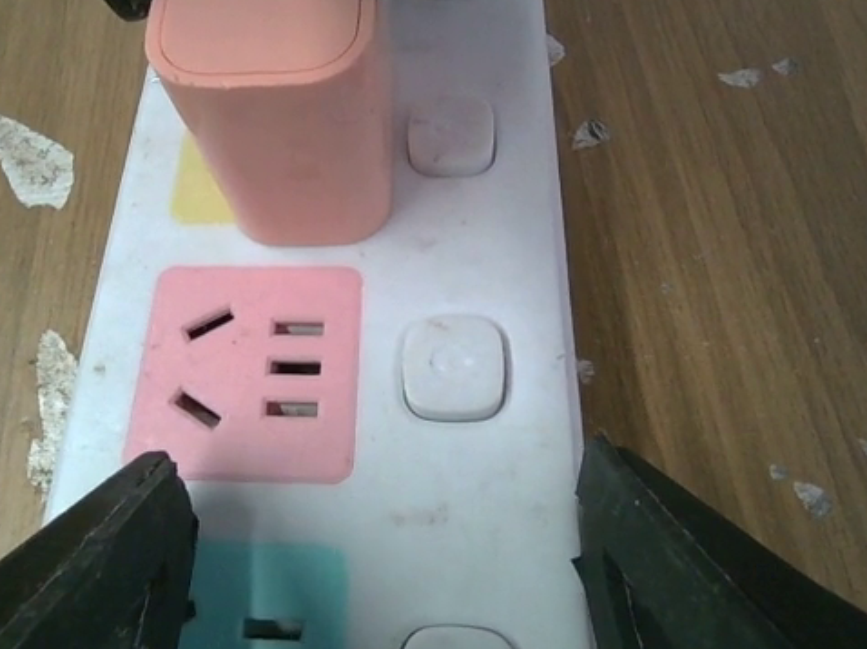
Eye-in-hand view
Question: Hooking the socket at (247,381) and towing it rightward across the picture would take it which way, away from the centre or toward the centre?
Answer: Toward the centre

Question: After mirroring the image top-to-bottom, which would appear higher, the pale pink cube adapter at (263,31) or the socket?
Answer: The socket

